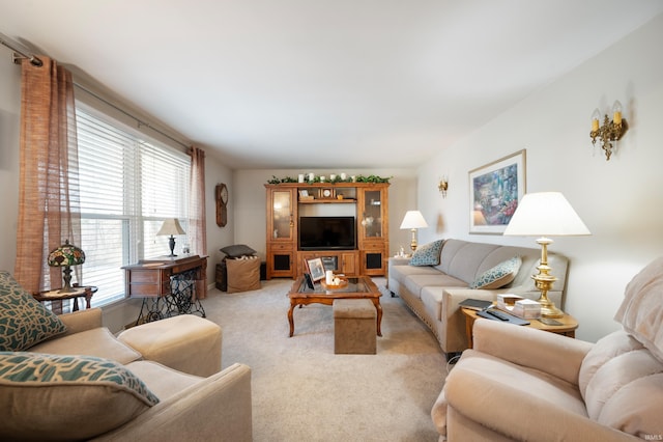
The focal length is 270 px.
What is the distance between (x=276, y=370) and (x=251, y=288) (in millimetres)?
2666

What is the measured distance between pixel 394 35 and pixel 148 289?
308cm

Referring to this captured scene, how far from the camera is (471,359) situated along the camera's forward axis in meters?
1.36

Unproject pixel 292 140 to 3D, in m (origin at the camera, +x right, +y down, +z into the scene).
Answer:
(-0.57, -1.17, 3.92)

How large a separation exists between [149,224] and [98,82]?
1592 mm

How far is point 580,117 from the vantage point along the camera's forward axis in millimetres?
2113

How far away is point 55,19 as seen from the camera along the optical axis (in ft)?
5.33

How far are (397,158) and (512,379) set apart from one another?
4.33m

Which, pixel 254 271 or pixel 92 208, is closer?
pixel 92 208

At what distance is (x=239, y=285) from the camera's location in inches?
177

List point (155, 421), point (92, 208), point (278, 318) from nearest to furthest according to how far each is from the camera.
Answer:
point (155, 421)
point (92, 208)
point (278, 318)

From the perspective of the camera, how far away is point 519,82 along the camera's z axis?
238 cm

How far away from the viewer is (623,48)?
71.2 inches

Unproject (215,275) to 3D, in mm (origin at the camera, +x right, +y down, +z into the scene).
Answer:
(-2093, 986, 4859)

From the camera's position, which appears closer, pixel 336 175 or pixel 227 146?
pixel 227 146

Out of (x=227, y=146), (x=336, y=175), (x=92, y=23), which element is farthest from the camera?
(x=336, y=175)

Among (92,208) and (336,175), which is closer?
(92,208)

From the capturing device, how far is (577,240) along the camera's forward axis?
2.13 metres

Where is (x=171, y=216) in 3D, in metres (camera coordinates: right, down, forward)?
(-2.22, -0.06, 3.72)

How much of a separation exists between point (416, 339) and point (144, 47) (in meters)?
3.27

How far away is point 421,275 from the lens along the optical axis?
3.39 metres

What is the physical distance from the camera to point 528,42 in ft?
6.01

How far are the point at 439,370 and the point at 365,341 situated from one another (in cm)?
61
